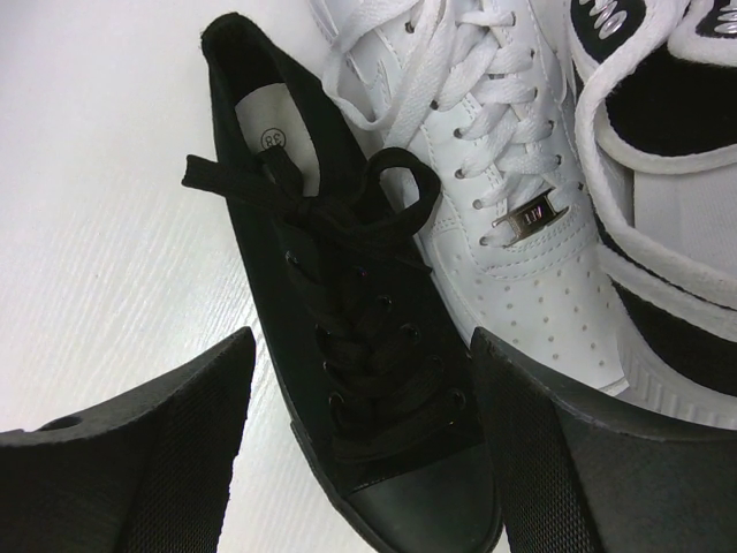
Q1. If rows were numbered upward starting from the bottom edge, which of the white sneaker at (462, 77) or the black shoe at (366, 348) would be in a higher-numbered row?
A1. the white sneaker

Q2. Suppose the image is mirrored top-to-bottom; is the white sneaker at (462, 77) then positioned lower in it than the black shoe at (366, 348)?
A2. yes

